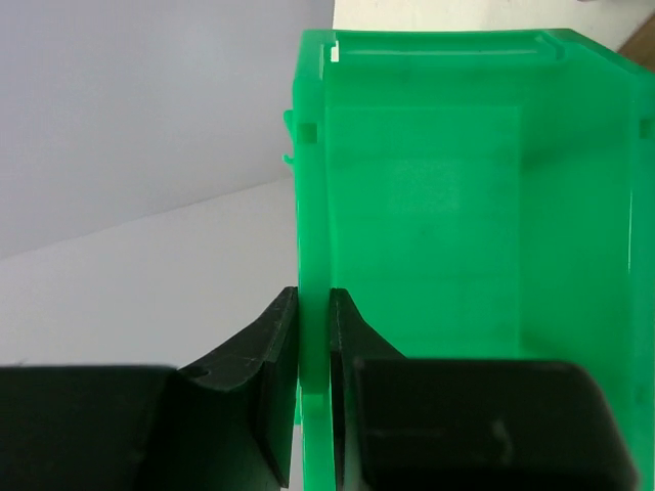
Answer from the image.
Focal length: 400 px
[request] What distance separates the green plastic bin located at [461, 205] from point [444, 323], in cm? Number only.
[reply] 6.1
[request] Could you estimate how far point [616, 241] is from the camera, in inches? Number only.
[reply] 5.6
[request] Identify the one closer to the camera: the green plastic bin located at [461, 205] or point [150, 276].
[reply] green plastic bin located at [461, 205]
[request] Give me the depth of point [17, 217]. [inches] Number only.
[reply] 23.3
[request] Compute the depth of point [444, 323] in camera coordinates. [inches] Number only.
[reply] 8.0
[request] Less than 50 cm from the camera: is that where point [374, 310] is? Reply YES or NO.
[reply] YES
